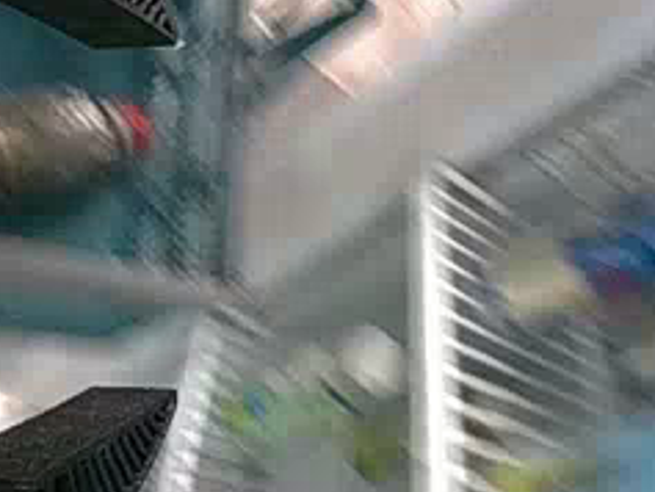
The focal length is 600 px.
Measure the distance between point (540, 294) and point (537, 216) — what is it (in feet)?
0.411

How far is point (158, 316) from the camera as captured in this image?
0.284m

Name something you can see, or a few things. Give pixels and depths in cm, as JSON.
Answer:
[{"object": "red-capped bottle", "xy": [29, 145], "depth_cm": 27.2}]

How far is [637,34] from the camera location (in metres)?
0.302

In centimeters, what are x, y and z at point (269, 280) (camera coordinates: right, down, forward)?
(-4.9, 2.9, 53.7)

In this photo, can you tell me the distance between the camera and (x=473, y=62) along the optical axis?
1.086ft

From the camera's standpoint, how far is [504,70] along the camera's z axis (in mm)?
332

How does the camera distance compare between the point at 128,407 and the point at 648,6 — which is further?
the point at 648,6

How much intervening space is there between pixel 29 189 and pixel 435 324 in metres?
0.202

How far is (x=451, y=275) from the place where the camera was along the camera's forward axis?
1.129ft

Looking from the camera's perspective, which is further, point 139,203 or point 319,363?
point 319,363

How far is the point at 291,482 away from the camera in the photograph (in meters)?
0.568

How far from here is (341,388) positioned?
16.84 inches

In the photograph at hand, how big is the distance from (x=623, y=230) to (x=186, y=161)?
223 millimetres

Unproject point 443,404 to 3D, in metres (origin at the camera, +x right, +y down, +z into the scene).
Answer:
(0.057, 0.077, 0.292)

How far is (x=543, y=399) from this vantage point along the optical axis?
14.24 inches

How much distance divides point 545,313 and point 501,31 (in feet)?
0.512

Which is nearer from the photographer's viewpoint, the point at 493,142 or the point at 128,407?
the point at 128,407
